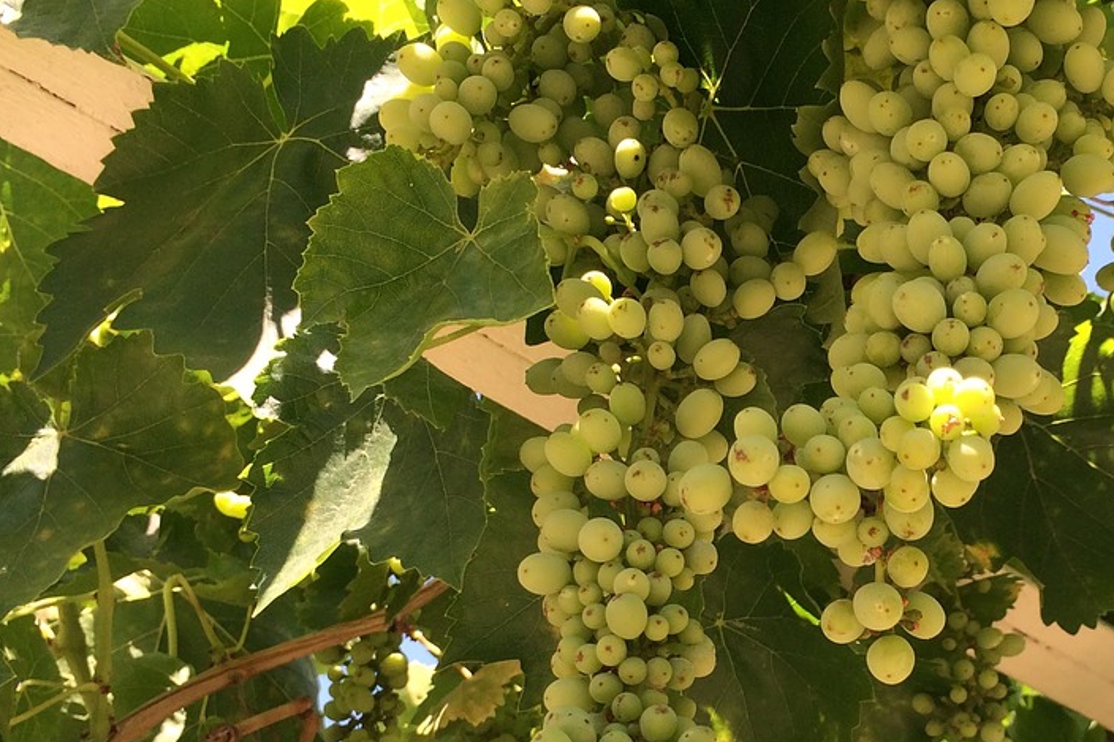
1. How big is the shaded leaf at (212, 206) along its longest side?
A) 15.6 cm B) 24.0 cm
A
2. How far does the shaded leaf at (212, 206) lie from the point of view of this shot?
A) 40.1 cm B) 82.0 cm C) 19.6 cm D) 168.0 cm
B
